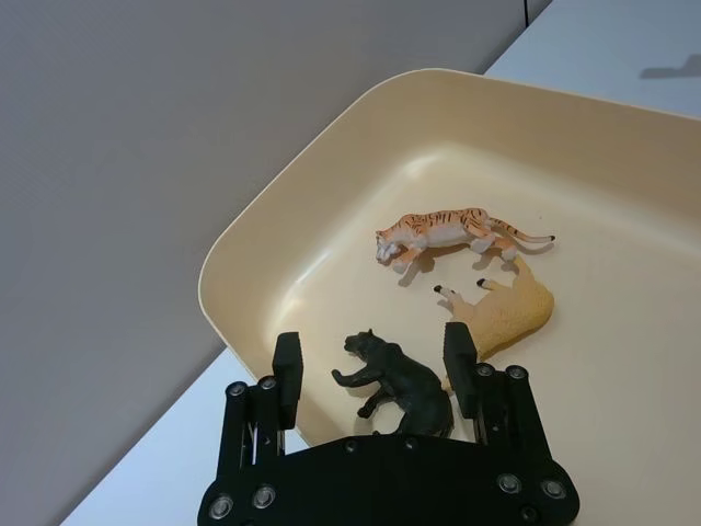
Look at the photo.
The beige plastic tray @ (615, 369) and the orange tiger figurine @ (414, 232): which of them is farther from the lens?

The orange tiger figurine.

